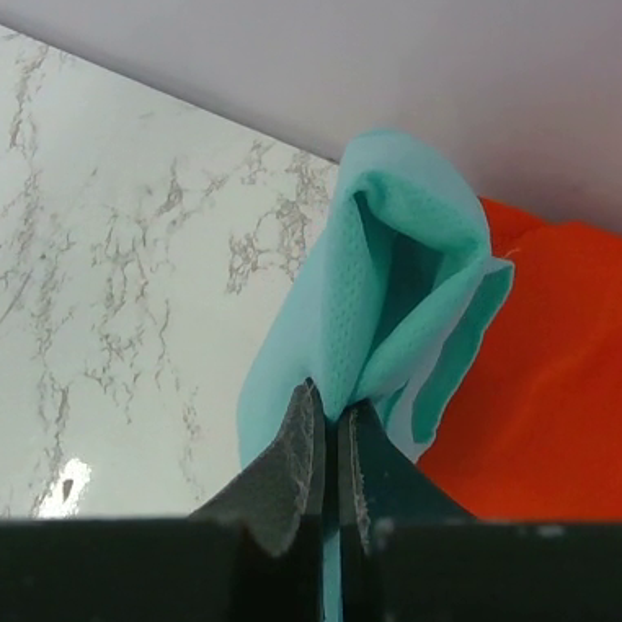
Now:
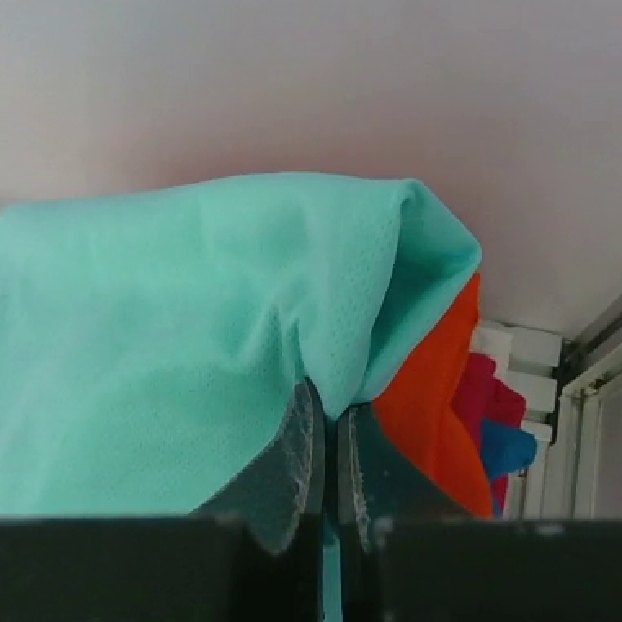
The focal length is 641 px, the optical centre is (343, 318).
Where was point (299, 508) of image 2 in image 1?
on the gripper
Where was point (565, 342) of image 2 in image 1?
out of view
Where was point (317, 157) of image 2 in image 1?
out of view
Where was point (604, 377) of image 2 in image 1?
out of view
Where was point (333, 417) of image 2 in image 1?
on the gripper
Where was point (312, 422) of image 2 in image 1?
on the gripper
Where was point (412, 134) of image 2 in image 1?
out of view
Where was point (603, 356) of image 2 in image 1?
out of view
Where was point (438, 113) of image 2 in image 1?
out of view
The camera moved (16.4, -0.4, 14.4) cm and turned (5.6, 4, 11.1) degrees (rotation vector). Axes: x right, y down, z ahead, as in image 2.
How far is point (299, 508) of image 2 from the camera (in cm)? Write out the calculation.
Match in image 1: it moves with the camera, so can't triangulate
Estimated depth ~ 8.2 cm
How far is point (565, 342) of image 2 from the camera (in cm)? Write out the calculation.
Match in image 1: out of view, so can't triangulate
Estimated depth ~ 39.9 cm
